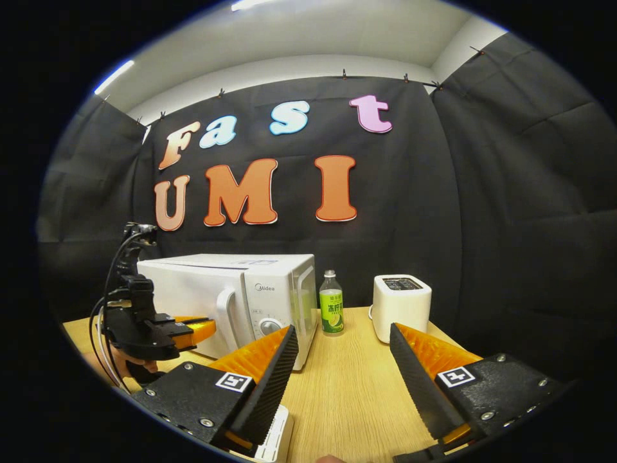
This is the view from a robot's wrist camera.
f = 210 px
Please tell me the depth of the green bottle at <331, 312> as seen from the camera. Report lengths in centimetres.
50.5

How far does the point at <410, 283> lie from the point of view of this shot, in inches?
17.9

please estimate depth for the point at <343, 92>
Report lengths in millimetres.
801

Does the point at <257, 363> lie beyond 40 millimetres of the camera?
Yep.

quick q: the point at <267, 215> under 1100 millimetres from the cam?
Yep.

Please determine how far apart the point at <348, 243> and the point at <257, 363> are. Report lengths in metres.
0.699

